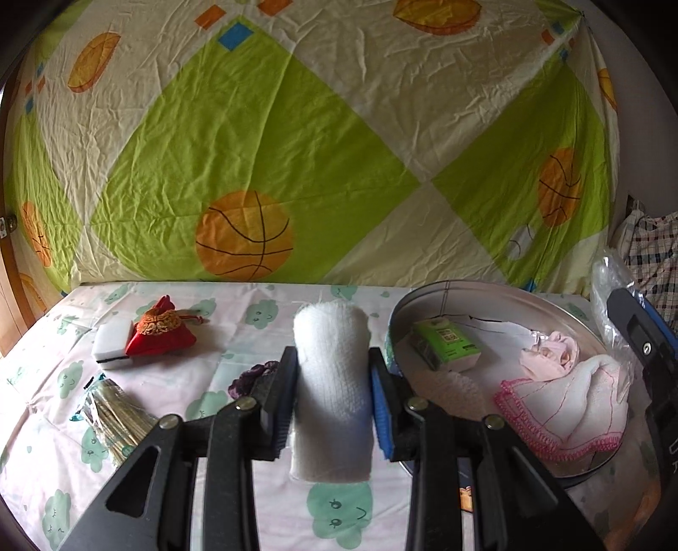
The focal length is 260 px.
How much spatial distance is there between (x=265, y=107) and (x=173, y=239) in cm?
23.1

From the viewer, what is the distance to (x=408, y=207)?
0.344 meters

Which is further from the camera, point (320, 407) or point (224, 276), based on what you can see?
point (224, 276)

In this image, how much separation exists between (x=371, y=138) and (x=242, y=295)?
0.286 metres

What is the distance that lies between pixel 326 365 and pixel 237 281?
0.340 m

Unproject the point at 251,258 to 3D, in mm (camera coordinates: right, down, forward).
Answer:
(-118, -47, 369)

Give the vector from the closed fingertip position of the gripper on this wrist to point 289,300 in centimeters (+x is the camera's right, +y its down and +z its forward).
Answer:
(-6.1, -2.0, 24.2)

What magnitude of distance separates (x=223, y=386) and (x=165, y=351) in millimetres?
85

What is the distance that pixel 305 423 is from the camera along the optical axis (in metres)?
0.090

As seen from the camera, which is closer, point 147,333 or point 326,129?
point 147,333

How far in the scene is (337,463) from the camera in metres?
0.081

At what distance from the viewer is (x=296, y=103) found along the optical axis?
0.827ft

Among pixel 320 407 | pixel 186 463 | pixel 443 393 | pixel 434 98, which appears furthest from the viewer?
pixel 434 98

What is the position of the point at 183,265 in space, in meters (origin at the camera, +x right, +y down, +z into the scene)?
(-0.236, -0.040, 0.365)

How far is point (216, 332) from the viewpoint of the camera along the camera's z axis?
299 mm

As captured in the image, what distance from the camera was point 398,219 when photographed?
35.5cm

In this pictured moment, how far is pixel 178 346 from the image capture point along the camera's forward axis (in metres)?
0.248

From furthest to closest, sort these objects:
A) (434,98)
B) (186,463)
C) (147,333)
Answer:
(434,98) → (147,333) → (186,463)

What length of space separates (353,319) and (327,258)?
28.2 centimetres

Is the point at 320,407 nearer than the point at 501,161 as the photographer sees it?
Yes

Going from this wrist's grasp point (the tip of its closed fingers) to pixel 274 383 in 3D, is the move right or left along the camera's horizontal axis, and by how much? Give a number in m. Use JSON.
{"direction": "left", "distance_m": 0.021}

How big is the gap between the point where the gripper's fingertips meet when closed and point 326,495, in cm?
10.9

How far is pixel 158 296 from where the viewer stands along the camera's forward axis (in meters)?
0.363

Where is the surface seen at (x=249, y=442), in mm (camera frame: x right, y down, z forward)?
(-25, 47, 67)

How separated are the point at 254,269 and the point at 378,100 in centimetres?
29.9

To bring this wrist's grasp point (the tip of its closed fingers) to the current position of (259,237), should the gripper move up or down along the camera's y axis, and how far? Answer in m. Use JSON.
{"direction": "up", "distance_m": 0.108}

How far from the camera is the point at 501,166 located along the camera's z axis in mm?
313
